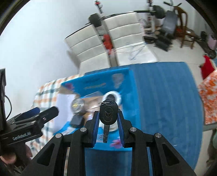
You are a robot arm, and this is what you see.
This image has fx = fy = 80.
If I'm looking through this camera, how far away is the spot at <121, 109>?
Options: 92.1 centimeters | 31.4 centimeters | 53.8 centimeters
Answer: 31.4 centimeters
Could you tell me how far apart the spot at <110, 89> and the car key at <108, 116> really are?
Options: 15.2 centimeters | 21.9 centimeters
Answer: 21.9 centimeters
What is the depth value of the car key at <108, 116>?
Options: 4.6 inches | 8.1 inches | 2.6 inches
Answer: 4.6 inches
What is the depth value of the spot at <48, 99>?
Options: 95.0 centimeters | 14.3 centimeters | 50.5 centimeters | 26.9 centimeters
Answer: 50.5 centimeters
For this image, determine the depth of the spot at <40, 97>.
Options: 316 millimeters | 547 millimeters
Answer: 547 millimeters
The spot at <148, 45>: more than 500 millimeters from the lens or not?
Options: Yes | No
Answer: Yes
